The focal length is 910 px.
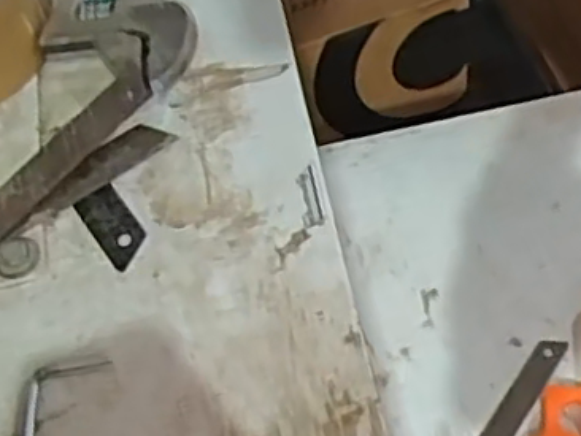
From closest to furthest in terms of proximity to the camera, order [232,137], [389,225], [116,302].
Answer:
[116,302], [232,137], [389,225]

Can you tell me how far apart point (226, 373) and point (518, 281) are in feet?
1.049

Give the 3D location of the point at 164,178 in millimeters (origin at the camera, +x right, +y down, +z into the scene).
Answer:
(-51, -16, 375)

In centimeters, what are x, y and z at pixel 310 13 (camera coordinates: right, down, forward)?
(1.6, -16.7, 73.3)

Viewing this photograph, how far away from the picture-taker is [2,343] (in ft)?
1.134

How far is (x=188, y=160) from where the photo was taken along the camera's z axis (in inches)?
15.00

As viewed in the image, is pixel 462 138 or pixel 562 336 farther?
pixel 462 138

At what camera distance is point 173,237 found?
361 millimetres

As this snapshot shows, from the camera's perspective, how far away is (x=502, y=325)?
585mm

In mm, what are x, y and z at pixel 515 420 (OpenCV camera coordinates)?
(138, 124, 554)

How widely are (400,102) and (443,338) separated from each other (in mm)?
332

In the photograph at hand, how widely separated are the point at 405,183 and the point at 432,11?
204mm

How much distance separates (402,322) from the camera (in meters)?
0.593

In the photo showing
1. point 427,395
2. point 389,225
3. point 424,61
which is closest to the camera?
point 427,395

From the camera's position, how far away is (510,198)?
0.630 meters

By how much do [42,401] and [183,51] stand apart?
15.6cm

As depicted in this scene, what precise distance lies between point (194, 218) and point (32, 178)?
69 millimetres

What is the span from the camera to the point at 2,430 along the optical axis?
1.076ft

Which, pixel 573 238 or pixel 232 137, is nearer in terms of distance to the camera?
pixel 232 137

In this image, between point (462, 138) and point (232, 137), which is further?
point (462, 138)

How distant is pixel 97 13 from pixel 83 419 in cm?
19.0

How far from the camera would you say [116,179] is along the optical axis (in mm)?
377

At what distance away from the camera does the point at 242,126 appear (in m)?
0.387
